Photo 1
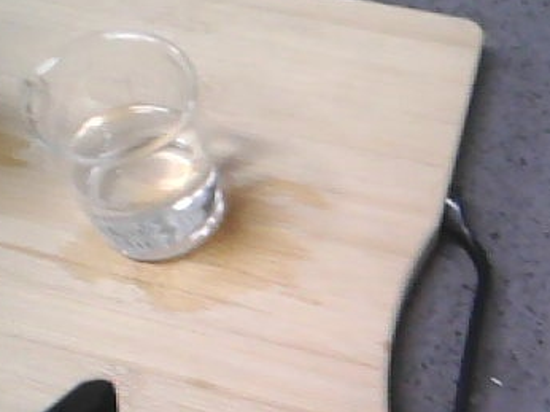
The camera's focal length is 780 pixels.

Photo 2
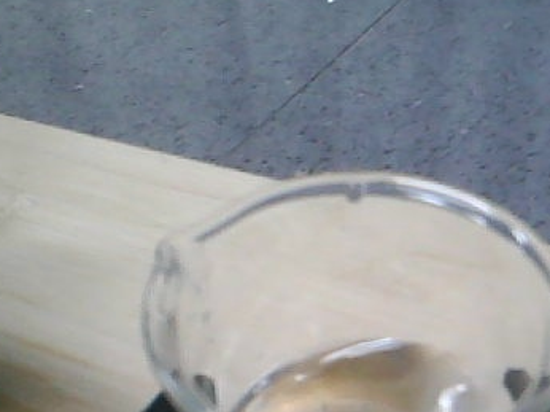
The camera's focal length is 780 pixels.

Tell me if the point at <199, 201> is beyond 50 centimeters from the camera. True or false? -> false
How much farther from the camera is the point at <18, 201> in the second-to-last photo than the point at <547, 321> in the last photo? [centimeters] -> 17.0 centimeters
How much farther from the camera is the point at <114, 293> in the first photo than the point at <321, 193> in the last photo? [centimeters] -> 14.6 centimeters
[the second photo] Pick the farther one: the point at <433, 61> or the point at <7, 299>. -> the point at <433, 61>
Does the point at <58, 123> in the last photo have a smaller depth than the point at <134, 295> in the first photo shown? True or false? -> false
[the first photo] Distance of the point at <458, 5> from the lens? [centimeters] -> 34.6 centimeters
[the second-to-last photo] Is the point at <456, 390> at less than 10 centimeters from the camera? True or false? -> false
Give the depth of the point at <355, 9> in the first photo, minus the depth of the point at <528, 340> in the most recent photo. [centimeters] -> 20.9 centimeters
